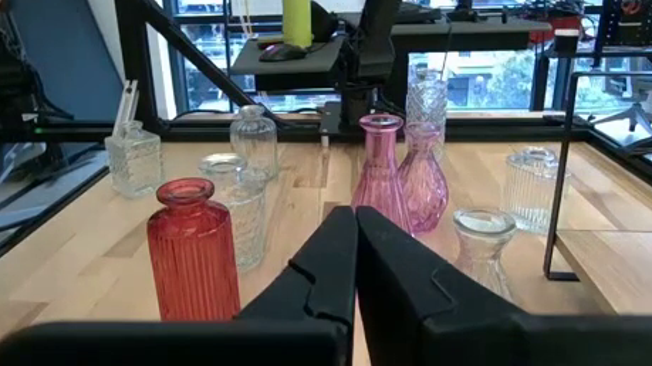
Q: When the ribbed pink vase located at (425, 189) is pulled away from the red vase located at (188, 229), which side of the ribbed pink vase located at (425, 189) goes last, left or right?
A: left
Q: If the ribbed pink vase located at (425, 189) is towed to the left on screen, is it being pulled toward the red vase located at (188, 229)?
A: yes
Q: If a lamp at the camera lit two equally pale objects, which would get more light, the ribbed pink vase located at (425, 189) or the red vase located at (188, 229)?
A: the red vase
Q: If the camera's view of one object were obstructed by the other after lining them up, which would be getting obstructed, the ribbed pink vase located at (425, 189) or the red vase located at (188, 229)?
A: the ribbed pink vase
